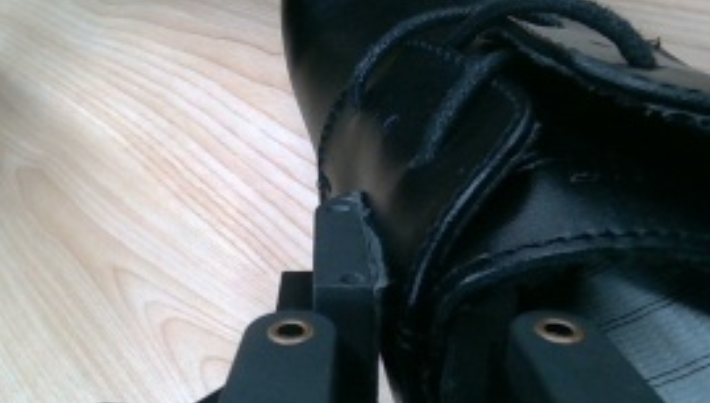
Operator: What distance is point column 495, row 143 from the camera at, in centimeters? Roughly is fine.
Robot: 9 centimeters
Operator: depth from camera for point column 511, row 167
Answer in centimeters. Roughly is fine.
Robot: 9 centimeters
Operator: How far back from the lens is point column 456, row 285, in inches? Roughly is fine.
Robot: 3 inches
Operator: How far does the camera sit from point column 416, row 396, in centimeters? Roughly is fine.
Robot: 8 centimeters
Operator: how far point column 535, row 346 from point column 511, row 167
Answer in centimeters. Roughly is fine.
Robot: 3 centimeters
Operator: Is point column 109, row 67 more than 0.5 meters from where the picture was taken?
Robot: No
